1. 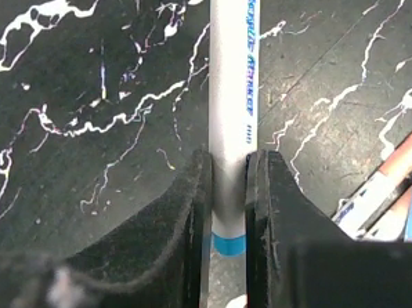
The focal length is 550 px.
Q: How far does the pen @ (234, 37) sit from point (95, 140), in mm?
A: 170 millimeters
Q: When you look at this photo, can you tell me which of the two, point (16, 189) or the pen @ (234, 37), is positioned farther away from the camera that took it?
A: point (16, 189)
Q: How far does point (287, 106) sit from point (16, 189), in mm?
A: 147 millimeters
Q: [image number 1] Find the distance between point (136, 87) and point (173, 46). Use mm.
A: 29 millimeters
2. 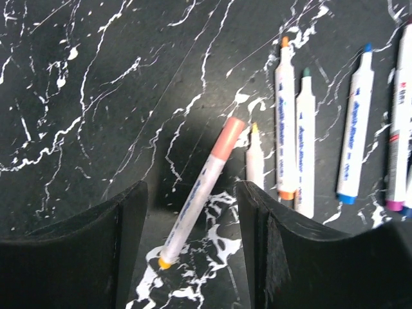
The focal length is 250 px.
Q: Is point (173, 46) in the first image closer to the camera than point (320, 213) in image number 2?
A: no
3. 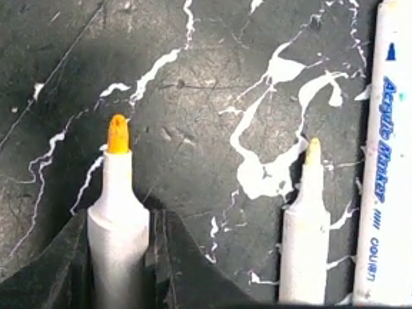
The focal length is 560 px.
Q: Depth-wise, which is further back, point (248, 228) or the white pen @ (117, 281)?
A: point (248, 228)
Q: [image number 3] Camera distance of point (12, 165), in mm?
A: 146 millimeters
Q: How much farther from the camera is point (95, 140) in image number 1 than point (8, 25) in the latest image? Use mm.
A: 150 millimeters
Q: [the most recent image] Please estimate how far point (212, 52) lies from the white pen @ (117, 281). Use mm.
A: 67 millimeters
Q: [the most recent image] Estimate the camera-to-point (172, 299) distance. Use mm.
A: 84 millimeters
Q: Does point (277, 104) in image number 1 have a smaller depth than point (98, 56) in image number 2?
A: no
